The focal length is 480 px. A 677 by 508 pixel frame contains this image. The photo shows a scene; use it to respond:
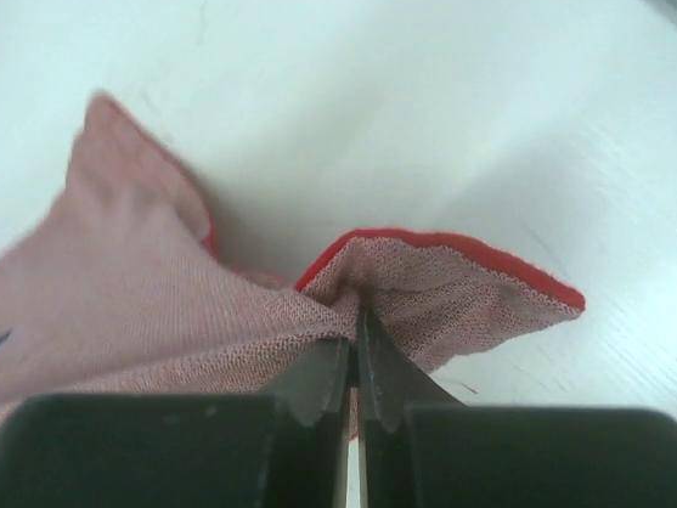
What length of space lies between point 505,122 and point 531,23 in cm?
6.2

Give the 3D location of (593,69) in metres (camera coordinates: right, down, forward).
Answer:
(0.156, -0.113, 0.283)

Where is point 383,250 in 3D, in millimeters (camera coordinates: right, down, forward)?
(14, -1, 142)

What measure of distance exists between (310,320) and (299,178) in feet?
0.79

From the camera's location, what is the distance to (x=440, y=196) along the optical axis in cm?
32.6

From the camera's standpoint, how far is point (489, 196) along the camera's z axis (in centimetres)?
31.3

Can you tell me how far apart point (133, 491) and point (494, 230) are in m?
0.31

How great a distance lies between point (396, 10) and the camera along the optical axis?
328 mm

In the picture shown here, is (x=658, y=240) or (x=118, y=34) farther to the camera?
(x=118, y=34)

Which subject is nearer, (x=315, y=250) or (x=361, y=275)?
(x=361, y=275)

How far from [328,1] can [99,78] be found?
24.9 centimetres

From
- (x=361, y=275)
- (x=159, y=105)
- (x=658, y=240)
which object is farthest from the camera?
(x=159, y=105)

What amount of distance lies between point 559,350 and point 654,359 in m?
0.06

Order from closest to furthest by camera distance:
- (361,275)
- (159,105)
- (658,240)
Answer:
1. (361,275)
2. (658,240)
3. (159,105)

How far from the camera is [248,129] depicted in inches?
15.13

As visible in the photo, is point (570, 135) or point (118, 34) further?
point (118, 34)

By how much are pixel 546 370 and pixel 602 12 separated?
0.23 m

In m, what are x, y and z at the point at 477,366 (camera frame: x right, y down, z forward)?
(0.098, 0.079, 0.330)

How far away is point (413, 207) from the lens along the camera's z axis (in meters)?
0.33

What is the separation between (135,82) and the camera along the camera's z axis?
0.44 m

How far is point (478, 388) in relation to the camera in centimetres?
32.9

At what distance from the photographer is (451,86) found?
31.7 cm

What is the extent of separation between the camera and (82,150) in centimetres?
44.5
